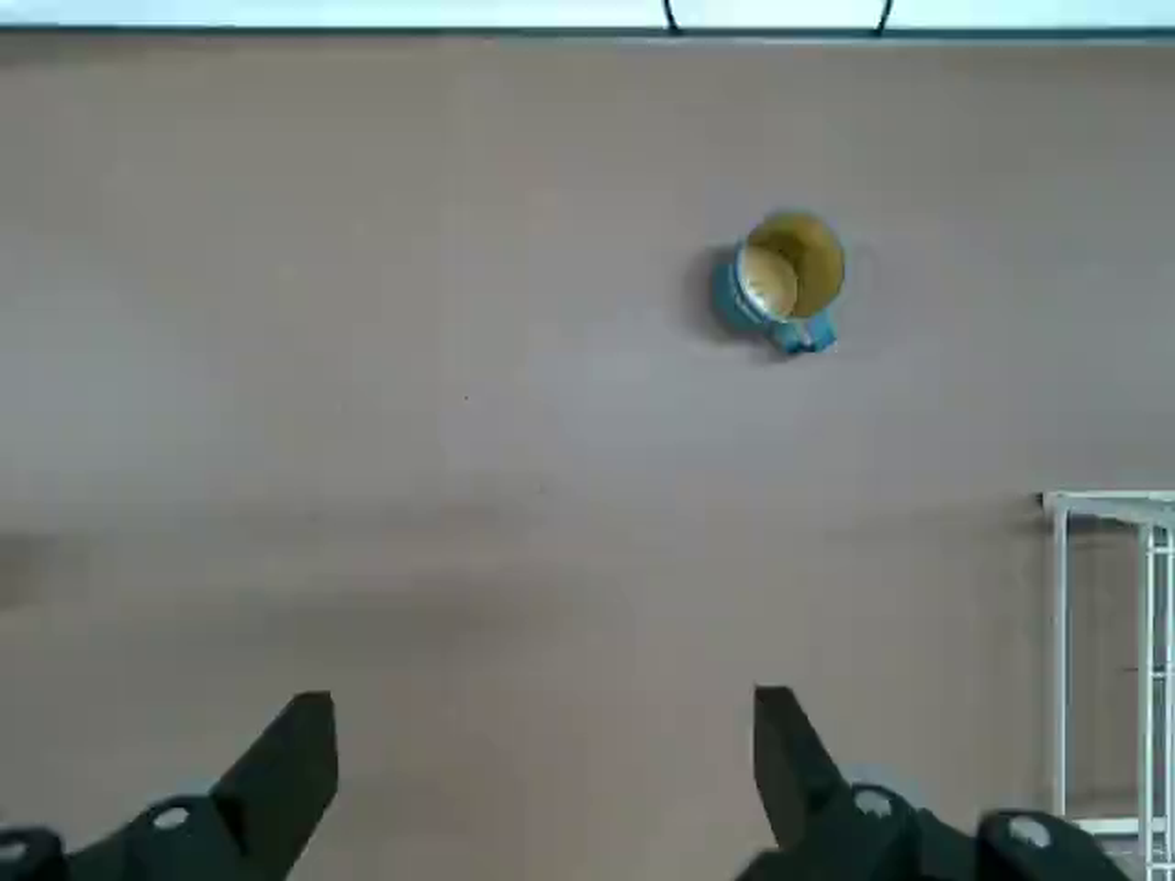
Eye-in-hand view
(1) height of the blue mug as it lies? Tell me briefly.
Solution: The blue mug rises 8.8 cm from the tabletop.
